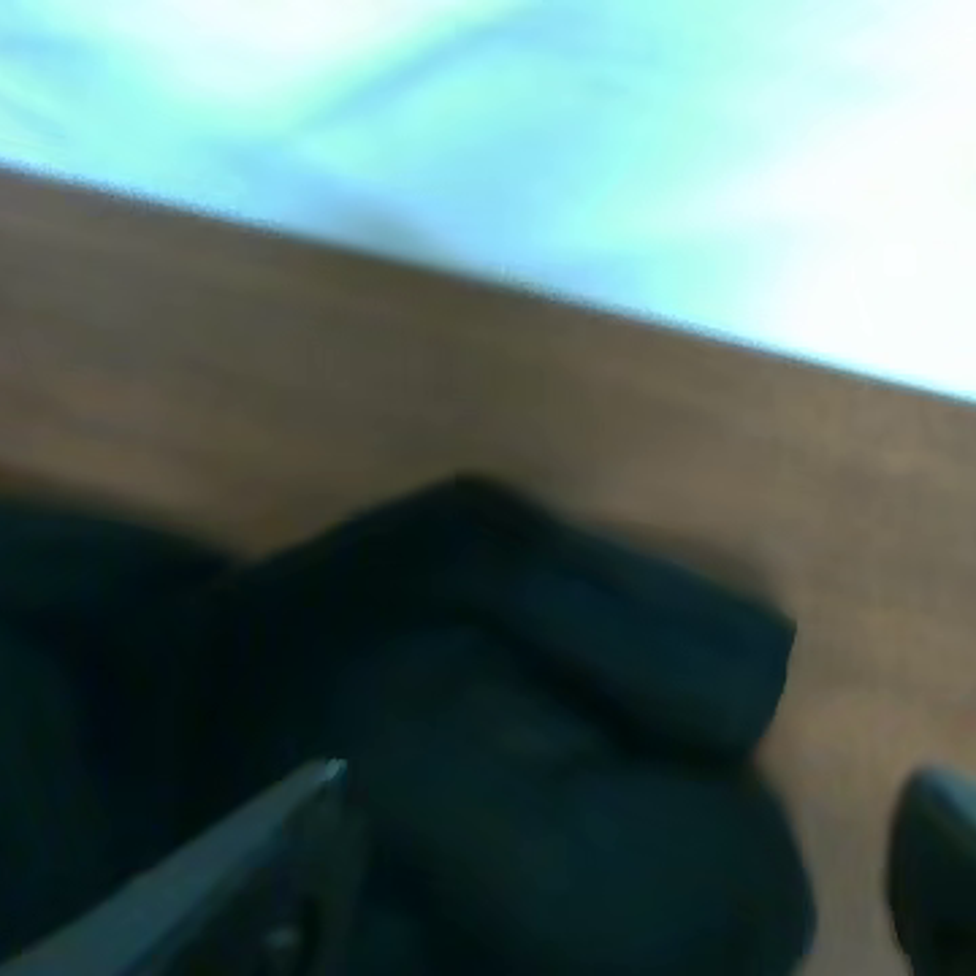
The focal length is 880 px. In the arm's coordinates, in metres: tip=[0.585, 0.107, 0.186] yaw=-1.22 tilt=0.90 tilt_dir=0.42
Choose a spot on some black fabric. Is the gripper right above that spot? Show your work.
Black fabric: pixel (47, 681)
Where the gripper would land: (677, 879)
Gap right in the image ≈ -0.211 m
Gap up in the image ≈ 0.060 m
Image right, in the arm's axes = (cos(yaw), sin(yaw)) = (cos(-1.22), sin(-1.22)) = (0.344, -0.939)
Image up, in the arm's axes = (-sin(yaw), cos(yaw)) = (0.939, 0.344)
Move = gap right × image right + gap up × image up = -0.211 × (0.344, -0.939) + 0.060 × (0.939, 0.344) = (-0.016, 0.219) m
Goal = tip + move = (0.585, 0.107) + (-0.016, 0.219) = (0.569, 0.326) m
Length of the move = √((-0.016)² + 0.219²) = 0.220 m
Lined up (within 0.02 m)? 0.220 ≥ 0.02, so no
